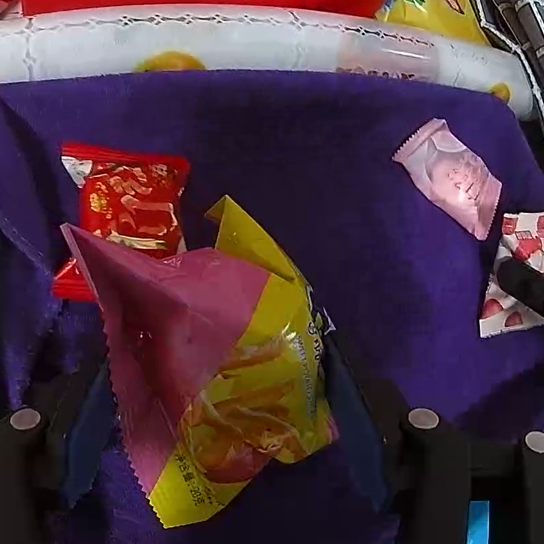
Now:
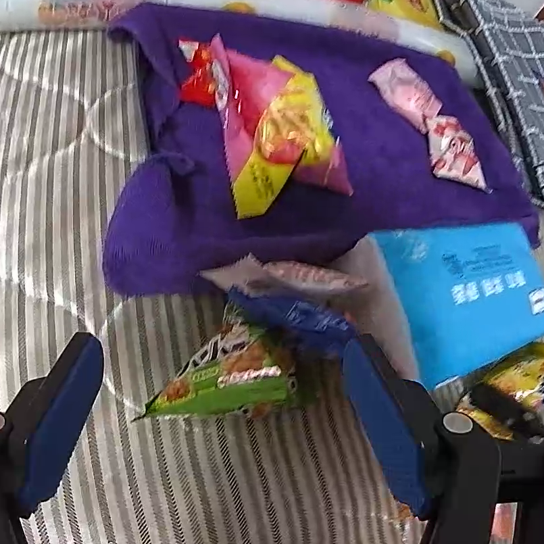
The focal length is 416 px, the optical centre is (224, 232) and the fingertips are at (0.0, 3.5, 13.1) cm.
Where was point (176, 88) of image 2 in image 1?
[50, 274]
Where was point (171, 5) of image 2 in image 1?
[40, 82]
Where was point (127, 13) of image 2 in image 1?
out of view
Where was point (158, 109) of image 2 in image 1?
[18, 331]
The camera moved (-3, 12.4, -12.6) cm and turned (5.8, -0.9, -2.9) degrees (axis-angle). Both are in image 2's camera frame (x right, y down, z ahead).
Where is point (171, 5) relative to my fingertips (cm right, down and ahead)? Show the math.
Same point in image 1: (40, 82)
Lens distortion: too large to triangulate
Estimated depth ≈ 28.1 cm
Right of the camera ≈ -4.0 cm
Down from the camera ≈ -17.2 cm
Offset = (right, down, depth) − fingertips = (-4.0, -17.2, 28.1) − (0.0, 3.5, 13.1) = (-4.0, -20.7, 15.0) cm
Is that point where the fingertips would close? no
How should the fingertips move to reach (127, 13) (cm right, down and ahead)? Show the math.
Same point in image 1: out of view, so can't triangulate
Estimated depth ≈ 26.5 cm
Right of the camera ≈ -7.0 cm
Down from the camera ≈ -15.8 cm
Offset = (right, down, depth) − fingertips = (-7.0, -15.8, 26.5) − (0.0, 3.5, 13.1) = (-7.0, -19.3, 13.4) cm
Is that point where the fingertips would close? no
